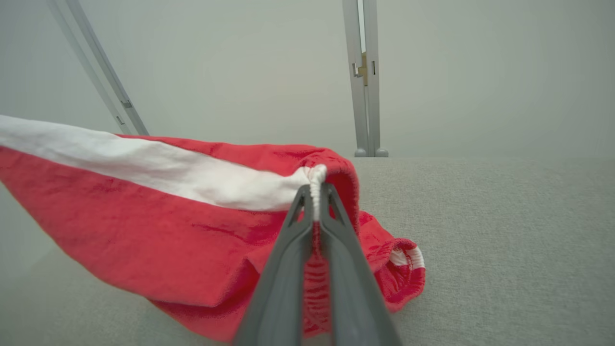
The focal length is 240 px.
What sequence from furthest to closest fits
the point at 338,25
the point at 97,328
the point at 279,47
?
1. the point at 279,47
2. the point at 338,25
3. the point at 97,328

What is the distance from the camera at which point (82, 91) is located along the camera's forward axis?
0.83 metres

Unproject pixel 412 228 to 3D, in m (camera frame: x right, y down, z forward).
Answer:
(0.129, 0.070, 0.292)

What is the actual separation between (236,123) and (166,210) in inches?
31.08

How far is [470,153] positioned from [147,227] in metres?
0.78

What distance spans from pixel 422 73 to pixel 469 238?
0.49 metres

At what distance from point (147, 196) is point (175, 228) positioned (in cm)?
3.3

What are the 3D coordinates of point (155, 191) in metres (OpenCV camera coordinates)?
(-0.104, 0.013, 0.161)

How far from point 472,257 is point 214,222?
261mm

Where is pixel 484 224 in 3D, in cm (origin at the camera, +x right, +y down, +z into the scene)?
(21.3, 6.3, 28.0)

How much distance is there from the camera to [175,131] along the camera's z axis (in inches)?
40.37

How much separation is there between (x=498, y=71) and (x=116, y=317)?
0.85m

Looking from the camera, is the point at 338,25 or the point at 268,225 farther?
the point at 338,25

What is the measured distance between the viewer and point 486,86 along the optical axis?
578mm

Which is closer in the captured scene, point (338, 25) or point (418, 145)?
point (338, 25)

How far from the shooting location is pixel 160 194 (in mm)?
160

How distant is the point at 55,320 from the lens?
29.1cm

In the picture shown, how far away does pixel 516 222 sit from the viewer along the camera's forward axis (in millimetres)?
274

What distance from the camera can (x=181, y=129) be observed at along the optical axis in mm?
1008

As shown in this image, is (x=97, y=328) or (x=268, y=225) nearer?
(x=268, y=225)

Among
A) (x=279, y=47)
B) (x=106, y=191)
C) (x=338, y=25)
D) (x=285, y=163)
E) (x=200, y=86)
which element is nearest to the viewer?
(x=285, y=163)

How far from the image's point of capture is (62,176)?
0.15 m

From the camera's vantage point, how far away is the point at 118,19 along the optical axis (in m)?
0.82
